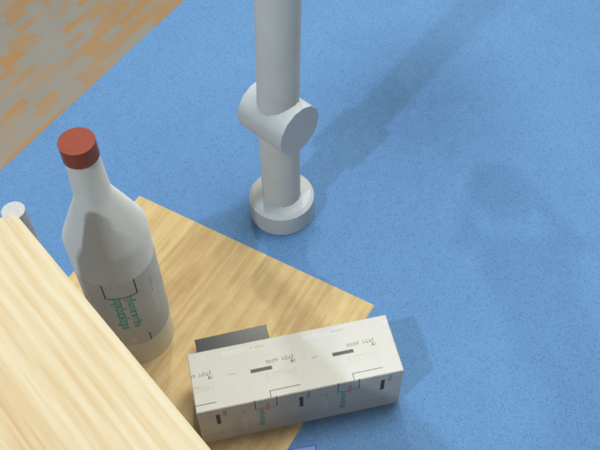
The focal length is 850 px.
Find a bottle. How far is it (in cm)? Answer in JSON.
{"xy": [113, 252], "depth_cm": 73.7}
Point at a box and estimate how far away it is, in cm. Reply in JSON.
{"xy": [295, 378], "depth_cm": 80.0}
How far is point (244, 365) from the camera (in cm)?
80.9
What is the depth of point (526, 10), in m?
1.222
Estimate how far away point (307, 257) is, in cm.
96.7
